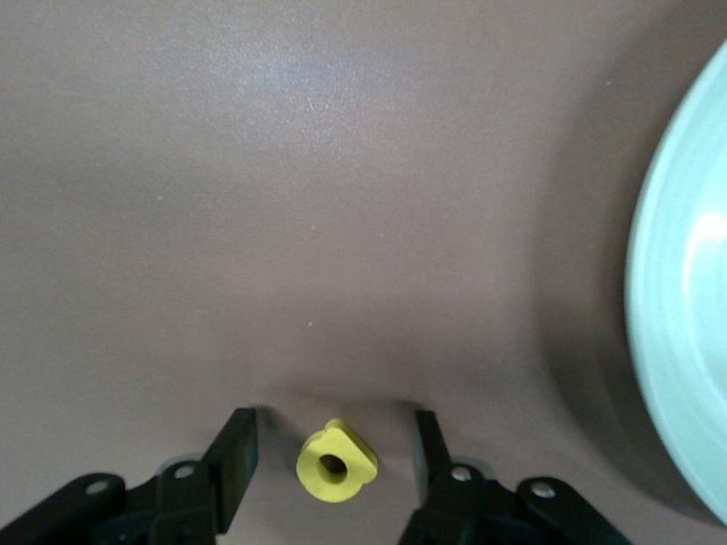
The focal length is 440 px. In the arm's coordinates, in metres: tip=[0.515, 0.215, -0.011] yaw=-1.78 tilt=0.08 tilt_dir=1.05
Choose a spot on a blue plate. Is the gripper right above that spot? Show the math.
Blue plate: at (677, 250)
Where the gripper would land: (337, 434)
Offset right in the image ≈ 0.104 m
Offset up in the image ≈ 0.068 m
Image right, in the arm's axes = (cos(yaw), sin(yaw)) = (cos(-1.78), sin(-1.78)) = (-0.208, -0.978)
Image up, in the arm's axes = (-sin(yaw), cos(yaw)) = (0.978, -0.208)
Move = offset right * image right + offset up * image up = 0.104 * (-0.208, -0.978) + 0.068 * (0.978, -0.208) = (0.045, -0.116) m
New position = tip + move = (0.515, 0.215) + (0.045, -0.116) = (0.560, 0.099) m
Distance to move = sqrt(0.045^2 + (-0.116)^2) = 0.124 m
Lined up (within 0.02 m)? 0.124 >= 0.02, so no
